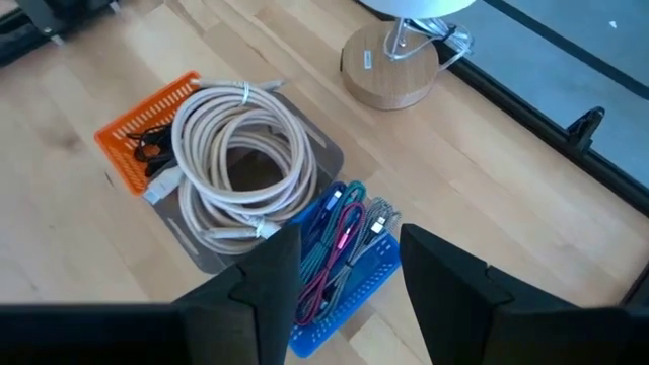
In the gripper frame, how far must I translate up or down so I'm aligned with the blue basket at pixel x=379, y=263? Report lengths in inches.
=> down: 6.4
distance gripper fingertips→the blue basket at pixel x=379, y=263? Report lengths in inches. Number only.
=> 11.1
